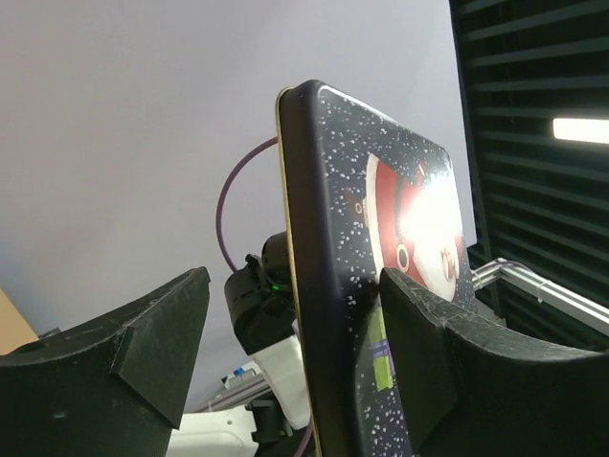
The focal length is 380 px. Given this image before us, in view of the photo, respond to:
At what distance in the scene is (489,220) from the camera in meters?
2.973

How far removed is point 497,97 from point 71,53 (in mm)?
2521

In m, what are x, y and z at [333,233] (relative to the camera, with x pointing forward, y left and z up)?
(0.137, -0.011, -0.002)

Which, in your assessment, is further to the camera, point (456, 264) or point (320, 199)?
point (456, 264)

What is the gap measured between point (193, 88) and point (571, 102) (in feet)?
7.150

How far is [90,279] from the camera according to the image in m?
0.680

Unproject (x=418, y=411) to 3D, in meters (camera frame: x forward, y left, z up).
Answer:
(0.099, -0.031, -0.049)

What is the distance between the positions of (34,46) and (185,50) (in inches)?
8.41

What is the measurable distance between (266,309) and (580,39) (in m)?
2.297

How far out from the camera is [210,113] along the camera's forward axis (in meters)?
0.659

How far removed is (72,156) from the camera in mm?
614

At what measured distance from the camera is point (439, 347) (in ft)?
0.270

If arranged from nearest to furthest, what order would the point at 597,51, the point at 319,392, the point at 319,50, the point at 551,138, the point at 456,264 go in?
the point at 319,392 → the point at 456,264 → the point at 319,50 → the point at 597,51 → the point at 551,138

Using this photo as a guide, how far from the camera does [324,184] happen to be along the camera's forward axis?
0.139 meters

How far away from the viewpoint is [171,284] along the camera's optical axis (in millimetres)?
124

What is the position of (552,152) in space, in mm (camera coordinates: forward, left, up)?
(2229, -1494, 457)

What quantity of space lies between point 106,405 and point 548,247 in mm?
3029

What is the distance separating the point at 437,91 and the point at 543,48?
69.34 inches

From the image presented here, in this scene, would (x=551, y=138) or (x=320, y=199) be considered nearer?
(x=320, y=199)

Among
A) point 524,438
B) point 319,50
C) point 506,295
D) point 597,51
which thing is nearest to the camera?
point 524,438

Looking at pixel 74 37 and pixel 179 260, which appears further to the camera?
pixel 179 260

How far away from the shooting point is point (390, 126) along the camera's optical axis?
0.637 feet

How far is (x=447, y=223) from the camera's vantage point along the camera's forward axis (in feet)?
0.769
